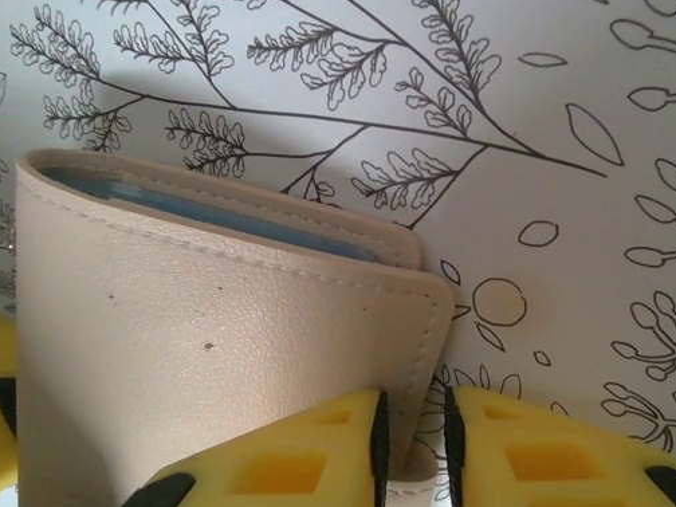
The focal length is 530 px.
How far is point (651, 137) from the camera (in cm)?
7.3
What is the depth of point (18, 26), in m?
0.110
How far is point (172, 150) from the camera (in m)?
0.104
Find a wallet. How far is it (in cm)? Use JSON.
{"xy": [196, 309], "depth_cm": 8.5}
